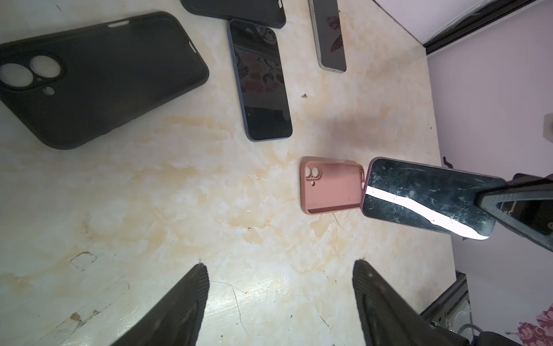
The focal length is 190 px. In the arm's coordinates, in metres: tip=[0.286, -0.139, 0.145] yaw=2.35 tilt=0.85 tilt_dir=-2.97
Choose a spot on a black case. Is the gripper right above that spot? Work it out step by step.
Black case: at (131, 65)
Going straight down, the gripper lands at: (208, 239)
Gap right in the image ≈ -0.082 m
Gap up in the image ≈ 0.153 m
Image right, in the arm's axes = (cos(yaw), sin(yaw)) = (cos(2.35), sin(2.35)) = (-0.703, 0.711)
Image up, in the arm's axes = (-sin(yaw), cos(yaw)) = (-0.711, -0.703)
Move = gap right * image right + gap up * image up = -0.082 * (-0.703, 0.711) + 0.153 * (-0.711, -0.703) = (-0.051, -0.166) m
Goal = tip + move = (0.286, -0.139) + (-0.051, -0.166) = (0.235, -0.305) m
Length of the move = sqrt((-0.051)^2 + (-0.166)^2) = 0.174 m
Lined up (within 0.02 m)? 0.174 >= 0.02, so no
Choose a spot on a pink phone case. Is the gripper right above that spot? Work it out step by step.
Pink phone case: at (331, 179)
Going straight down, the gripper lands at: (208, 239)
Gap right in the image ≈ 0.192 m
Gap up in the image ≈ 0.072 m
Image right, in the arm's axes = (cos(yaw), sin(yaw)) = (cos(2.35), sin(2.35)) = (-0.703, 0.711)
Image up, in the arm's axes = (-sin(yaw), cos(yaw)) = (-0.711, -0.703)
Move = gap right * image right + gap up * image up = 0.192 * (-0.703, 0.711) + 0.072 * (-0.711, -0.703) = (-0.186, 0.086) m
Goal = tip + move = (0.286, -0.139) + (-0.186, 0.086) = (0.100, -0.053) m
Length of the move = sqrt((-0.186)^2 + 0.086^2) = 0.205 m
Lined up (within 0.02 m)? 0.205 >= 0.02, so no
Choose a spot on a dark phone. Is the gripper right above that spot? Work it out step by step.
Dark phone: at (446, 190)
Going straight down, the gripper lands at: (208, 239)
Gap right in the image ≈ 0.229 m
Gap up in the image ≈ 0.047 m
Image right, in the arm's axes = (cos(yaw), sin(yaw)) = (cos(2.35), sin(2.35)) = (-0.703, 0.711)
Image up, in the arm's axes = (-sin(yaw), cos(yaw)) = (-0.711, -0.703)
Move = gap right * image right + gap up * image up = 0.229 * (-0.703, 0.711) + 0.047 * (-0.711, -0.703) = (-0.194, 0.130) m
Goal = tip + move = (0.286, -0.139) + (-0.194, 0.130) = (0.092, -0.009) m
Length of the move = sqrt((-0.194)^2 + 0.130^2) = 0.234 m
Lined up (within 0.02 m)? 0.234 >= 0.02, so no
